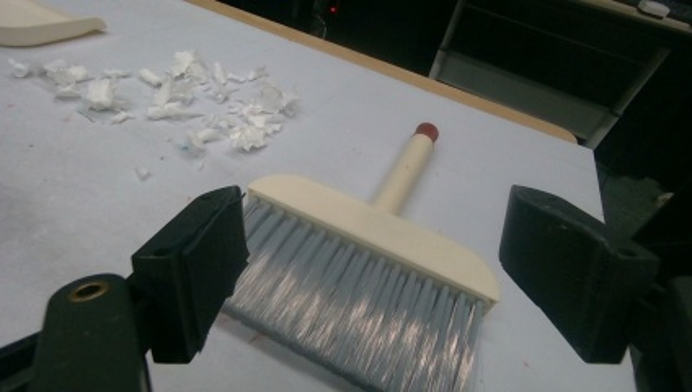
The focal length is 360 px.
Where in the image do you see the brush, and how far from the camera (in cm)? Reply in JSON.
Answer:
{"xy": [371, 245], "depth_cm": 21.2}

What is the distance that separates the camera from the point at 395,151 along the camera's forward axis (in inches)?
12.87

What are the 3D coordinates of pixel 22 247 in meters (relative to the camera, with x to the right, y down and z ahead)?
(-0.172, 0.027, 0.187)

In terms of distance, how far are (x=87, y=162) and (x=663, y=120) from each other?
1956 millimetres

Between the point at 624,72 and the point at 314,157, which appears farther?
the point at 624,72

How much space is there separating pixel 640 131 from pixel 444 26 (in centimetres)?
95.3

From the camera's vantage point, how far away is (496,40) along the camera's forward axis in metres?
1.467

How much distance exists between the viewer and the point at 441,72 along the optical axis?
1642 mm

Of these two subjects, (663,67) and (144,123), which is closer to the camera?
(144,123)

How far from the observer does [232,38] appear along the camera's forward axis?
454 millimetres

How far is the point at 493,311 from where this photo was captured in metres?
0.217

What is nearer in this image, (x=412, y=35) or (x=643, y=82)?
(x=643, y=82)

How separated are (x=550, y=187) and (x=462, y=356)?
22.4 cm

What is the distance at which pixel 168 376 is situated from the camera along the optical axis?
15.7 centimetres

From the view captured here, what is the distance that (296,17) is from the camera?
5.655ft

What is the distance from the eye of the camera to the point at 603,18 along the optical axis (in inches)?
50.60

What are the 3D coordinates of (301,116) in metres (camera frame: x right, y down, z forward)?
(-0.042, -0.076, 0.341)

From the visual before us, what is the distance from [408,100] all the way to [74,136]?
1.049 ft
